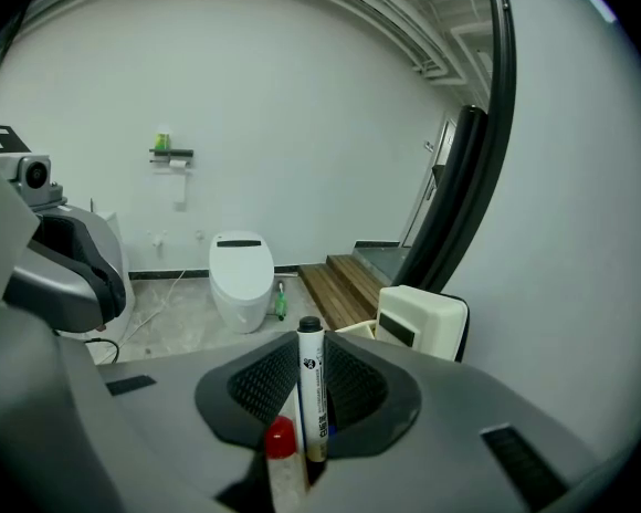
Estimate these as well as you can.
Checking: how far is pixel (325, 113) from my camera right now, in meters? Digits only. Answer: 1.088
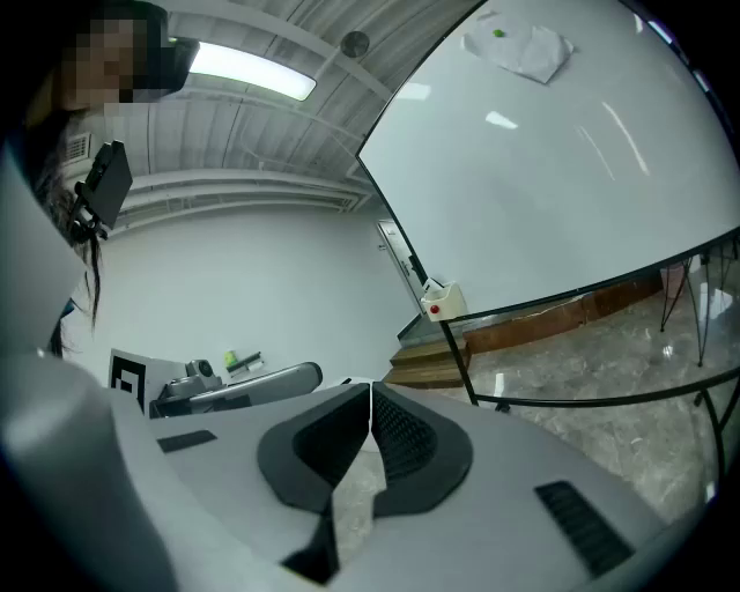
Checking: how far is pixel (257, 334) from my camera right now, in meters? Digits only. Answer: 1.324
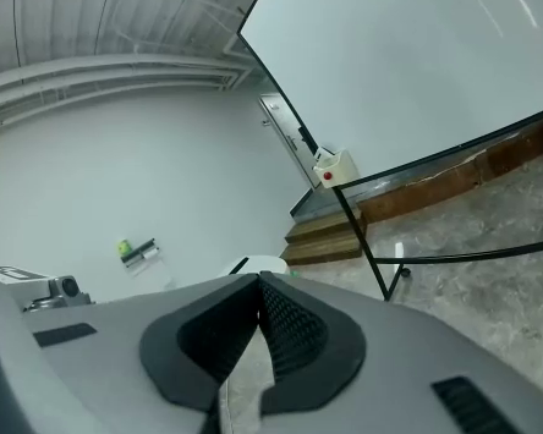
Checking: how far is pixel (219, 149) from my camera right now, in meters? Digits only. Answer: 2.072
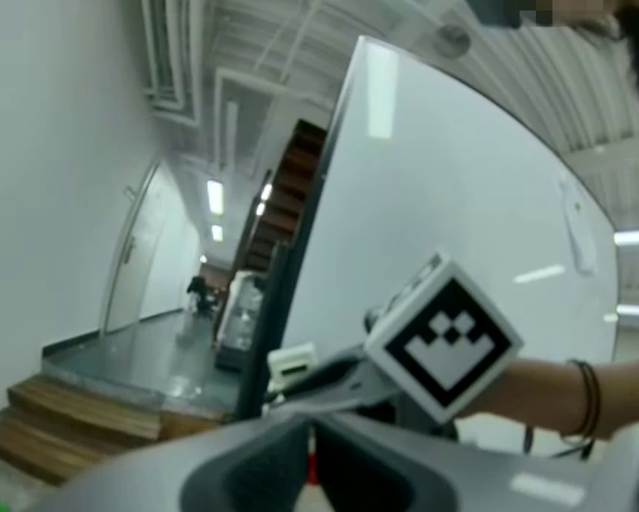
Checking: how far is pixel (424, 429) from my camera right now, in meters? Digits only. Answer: 0.101
